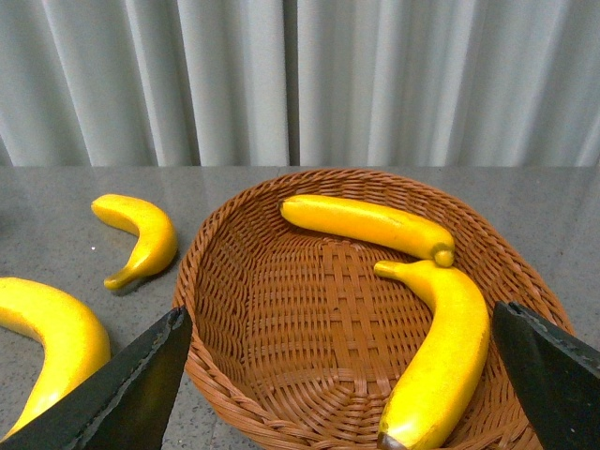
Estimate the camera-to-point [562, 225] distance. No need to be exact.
about 18 in
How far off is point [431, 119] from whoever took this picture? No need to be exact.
about 24 in
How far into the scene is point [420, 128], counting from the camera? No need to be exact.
about 25 in
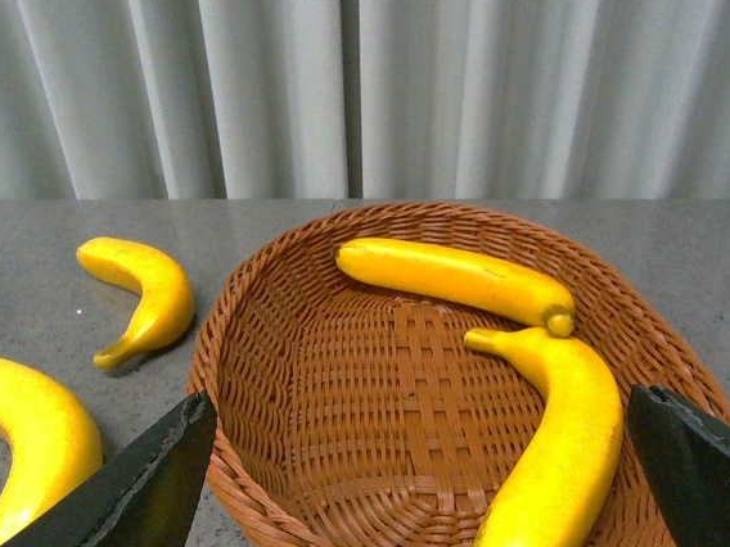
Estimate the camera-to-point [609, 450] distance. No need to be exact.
about 9 in
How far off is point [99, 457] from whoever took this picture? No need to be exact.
about 10 in
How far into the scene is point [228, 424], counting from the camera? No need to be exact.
about 9 in
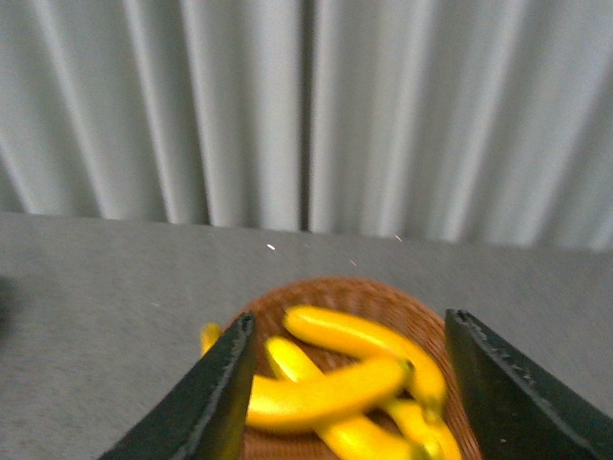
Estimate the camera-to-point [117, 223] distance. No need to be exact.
about 27 in
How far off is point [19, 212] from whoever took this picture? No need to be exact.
about 28 in
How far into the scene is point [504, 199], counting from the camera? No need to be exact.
about 23 in
